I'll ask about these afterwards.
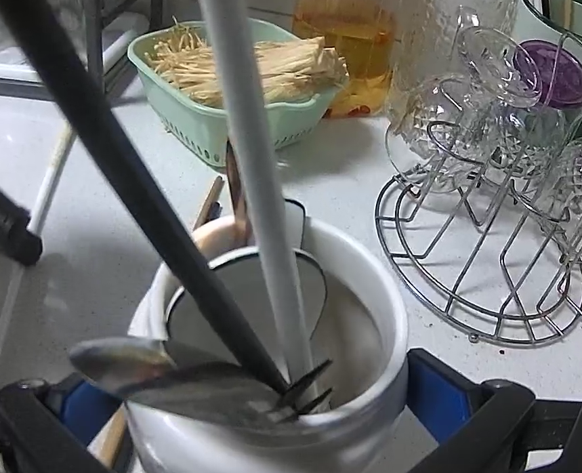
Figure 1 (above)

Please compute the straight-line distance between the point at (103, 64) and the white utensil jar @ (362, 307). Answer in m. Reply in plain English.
Straight-line distance, the point at (103, 64) to the white utensil jar @ (362, 307): 0.351 meters.
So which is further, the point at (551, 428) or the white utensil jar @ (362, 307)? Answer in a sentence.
Of the point at (551, 428) and the white utensil jar @ (362, 307), the one with the larger depth is the white utensil jar @ (362, 307).
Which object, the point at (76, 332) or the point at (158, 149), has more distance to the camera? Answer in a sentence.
Comparing the point at (76, 332) with the point at (158, 149), the object at greater depth is the point at (158, 149).
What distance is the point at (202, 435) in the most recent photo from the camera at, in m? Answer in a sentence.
The range from the camera to the point at (202, 435) in the most recent photo is 0.098 meters.
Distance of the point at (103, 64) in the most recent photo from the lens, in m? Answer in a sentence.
The estimated depth of the point at (103, 64) in the most recent photo from the camera is 0.387 meters.
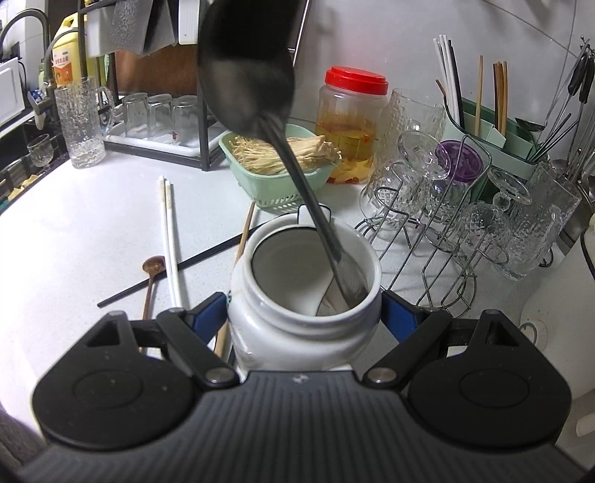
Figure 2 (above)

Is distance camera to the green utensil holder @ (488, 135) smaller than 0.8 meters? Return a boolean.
True
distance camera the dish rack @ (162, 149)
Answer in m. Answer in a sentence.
The dish rack @ (162, 149) is at a depth of 0.394 meters.
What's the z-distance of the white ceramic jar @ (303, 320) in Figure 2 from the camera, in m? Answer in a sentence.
The z-distance from the camera to the white ceramic jar @ (303, 320) in Figure 2 is 0.091 meters.
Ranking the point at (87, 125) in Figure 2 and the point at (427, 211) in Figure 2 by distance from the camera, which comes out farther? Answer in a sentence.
From the camera's viewpoint, the farther of the point at (87, 125) in Figure 2 and the point at (427, 211) in Figure 2 is the point at (87, 125) in Figure 2.
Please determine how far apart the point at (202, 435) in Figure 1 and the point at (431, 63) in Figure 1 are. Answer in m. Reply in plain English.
Straight-line distance, the point at (202, 435) in Figure 1 to the point at (431, 63) in Figure 1: 0.364 meters.
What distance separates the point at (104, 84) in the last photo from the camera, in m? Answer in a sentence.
Relative to the camera, the point at (104, 84) in the last photo sits at a depth of 0.408 meters.
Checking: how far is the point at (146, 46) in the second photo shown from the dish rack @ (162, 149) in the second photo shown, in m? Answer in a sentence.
The 3D distance between the point at (146, 46) in the second photo shown and the dish rack @ (162, 149) in the second photo shown comes to 0.175 meters.
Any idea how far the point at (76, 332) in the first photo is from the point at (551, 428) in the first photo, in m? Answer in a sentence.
distance from the point at (76, 332) in the first photo to the point at (551, 428) in the first photo is roughly 0.227 meters
